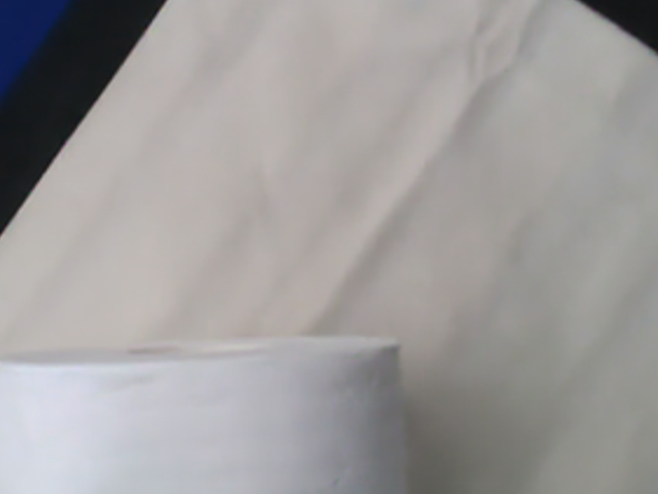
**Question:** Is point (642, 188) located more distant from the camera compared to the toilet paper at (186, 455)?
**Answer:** yes

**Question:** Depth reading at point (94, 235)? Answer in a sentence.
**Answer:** The camera is 33.8 cm from point (94, 235).

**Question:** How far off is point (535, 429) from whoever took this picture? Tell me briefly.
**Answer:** Looks like 35.3 cm.

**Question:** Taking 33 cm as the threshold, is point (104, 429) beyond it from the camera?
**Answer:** no

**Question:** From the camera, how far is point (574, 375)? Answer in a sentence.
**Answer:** It's 35.6 cm away.

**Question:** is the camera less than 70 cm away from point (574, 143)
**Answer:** yes

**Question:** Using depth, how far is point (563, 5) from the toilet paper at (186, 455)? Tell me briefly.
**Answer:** Around 21.0 cm, point to point.

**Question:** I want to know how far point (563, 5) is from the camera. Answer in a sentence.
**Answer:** It's about 36.1 cm away.

